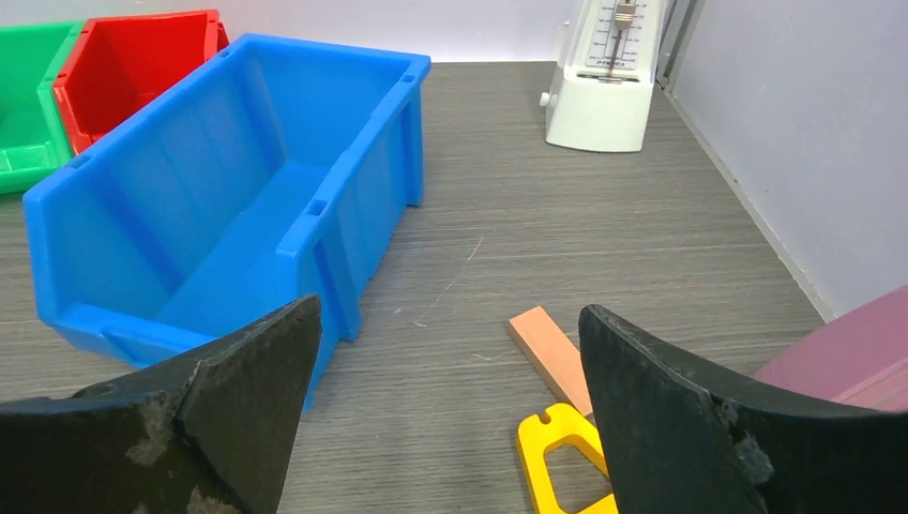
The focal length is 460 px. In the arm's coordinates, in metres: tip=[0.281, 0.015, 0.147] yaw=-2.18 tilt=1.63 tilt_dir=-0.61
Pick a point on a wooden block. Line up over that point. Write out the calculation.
Wooden block: pixel (553, 353)
Going straight down, the gripper lands at: (452, 465)
Error right in the picture ≈ 0.061 m
Error up in the picture ≈ 0.061 m
Picture right, in the arm's axes = (cos(yaw), sin(yaw)) = (cos(-2.18), sin(-2.18)) = (-0.572, -0.820)
Picture up, in the arm's axes = (-sin(yaw), cos(yaw)) = (0.820, -0.572)
Move = error right × picture right + error up × picture up = 0.061 × (-0.572, -0.820) + 0.061 × (0.820, -0.572) = (0.015, -0.085) m
Target = tip + move = (0.281, 0.015) + (0.015, -0.085) = (0.296, -0.070) m
Distance to move = √(0.015² + (-0.085)²) = 0.086 m
Lined up before the move (within 0.02 m)? 0.086 ≥ 0.02, so no
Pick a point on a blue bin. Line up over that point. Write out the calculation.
Blue bin: pixel (222, 213)
Going straight down, the gripper lands at: (452, 465)
Error right in the picture ≈ -0.179 m
Error up in the picture ≈ 0.176 m
Picture right, in the arm's axes = (cos(yaw), sin(yaw)) = (cos(-2.18), sin(-2.18)) = (-0.572, -0.820)
Picture up, in the arm's axes = (-sin(yaw), cos(yaw)) = (0.820, -0.572)
Move = error right × picture right + error up × picture up = -0.179 × (-0.572, -0.820) + 0.176 × (0.820, -0.572) = (0.247, 0.046) m
Target = tip + move = (0.281, 0.015) + (0.247, 0.046) = (0.528, 0.061) m
Distance to move = √(0.247² + 0.046²) = 0.251 m
Lined up before the move (within 0.02 m)? 0.251 ≥ 0.02, so no
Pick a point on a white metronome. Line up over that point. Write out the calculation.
White metronome: pixel (596, 96)
Going straight down, the gripper lands at: (452, 465)
Error right in the picture ≈ 0.128 m
Error up in the picture ≈ 0.300 m
Picture right, in the arm's axes = (cos(yaw), sin(yaw)) = (cos(-2.18), sin(-2.18)) = (-0.572, -0.820)
Picture up, in the arm's axes = (-sin(yaw), cos(yaw)) = (0.820, -0.572)
Move = error right × picture right + error up × picture up = 0.128 × (-0.572, -0.820) + 0.300 × (0.820, -0.572) = (0.173, -0.277) m
Target = tip + move = (0.281, 0.015) + (0.173, -0.277) = (0.454, -0.262) m
Distance to move = √(0.173² + (-0.277)²) = 0.327 m
Lined up before the move (within 0.02 m)? 0.327 ≥ 0.02, so no
